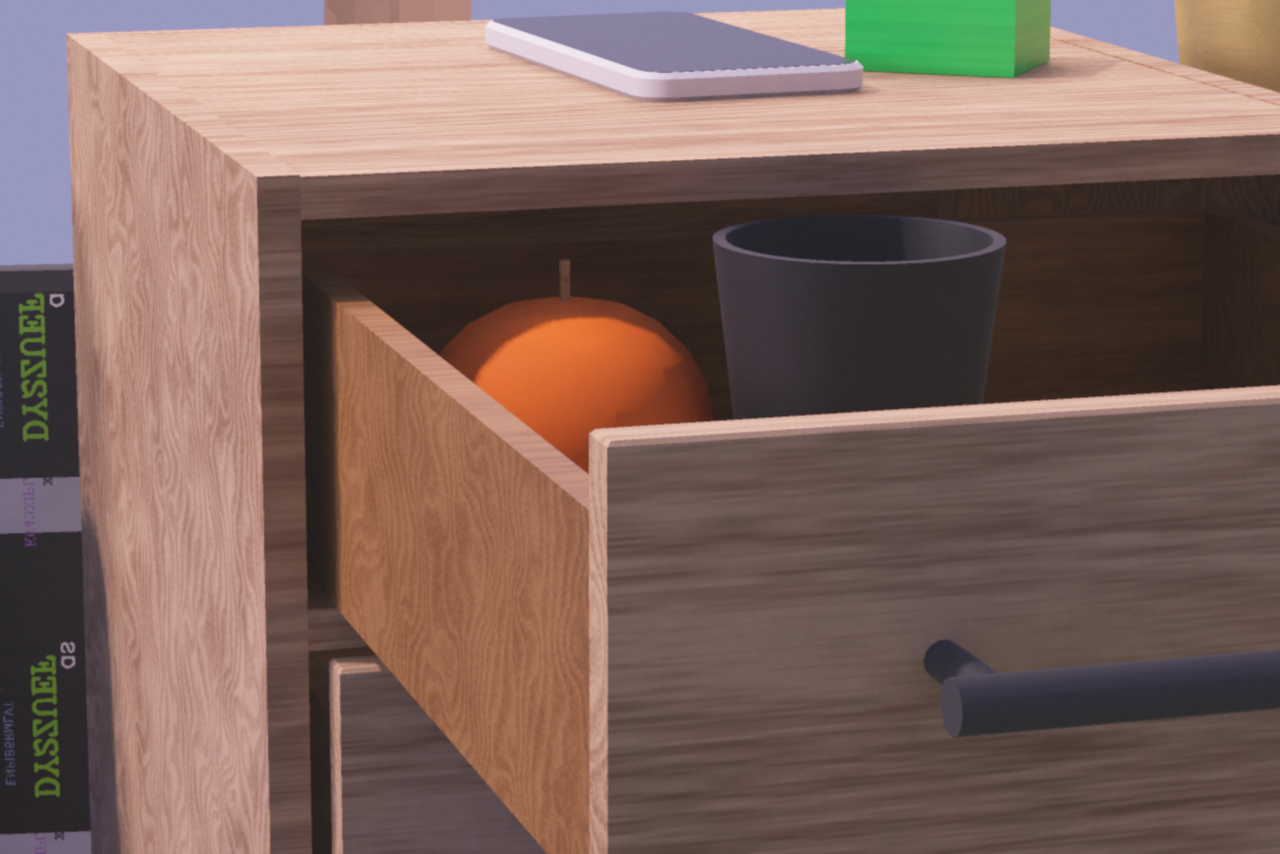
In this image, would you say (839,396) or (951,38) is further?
(951,38)

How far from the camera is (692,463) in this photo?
713mm

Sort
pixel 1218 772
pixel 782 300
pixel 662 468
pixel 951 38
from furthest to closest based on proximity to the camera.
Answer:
pixel 951 38
pixel 782 300
pixel 1218 772
pixel 662 468

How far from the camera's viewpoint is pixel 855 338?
0.917 m

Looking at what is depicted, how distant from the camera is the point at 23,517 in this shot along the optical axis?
1426 mm

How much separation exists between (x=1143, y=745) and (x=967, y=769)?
0.036m

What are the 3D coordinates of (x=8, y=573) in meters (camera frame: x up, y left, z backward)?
(-0.054, 0.232, -1.430)

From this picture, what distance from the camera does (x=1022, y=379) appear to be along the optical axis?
3.484 ft

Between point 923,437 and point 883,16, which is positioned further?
point 883,16

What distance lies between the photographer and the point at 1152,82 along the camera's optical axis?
1102 mm

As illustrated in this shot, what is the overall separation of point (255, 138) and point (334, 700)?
0.482ft

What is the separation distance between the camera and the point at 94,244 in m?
1.179

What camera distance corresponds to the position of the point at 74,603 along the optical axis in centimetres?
143.6

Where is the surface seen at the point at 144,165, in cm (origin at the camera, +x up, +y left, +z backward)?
(7.3, 13.8, -108.2)

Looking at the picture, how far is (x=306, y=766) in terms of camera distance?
3.157 feet

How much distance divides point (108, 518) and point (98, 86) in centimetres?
13.3

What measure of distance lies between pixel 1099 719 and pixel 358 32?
1.849 ft
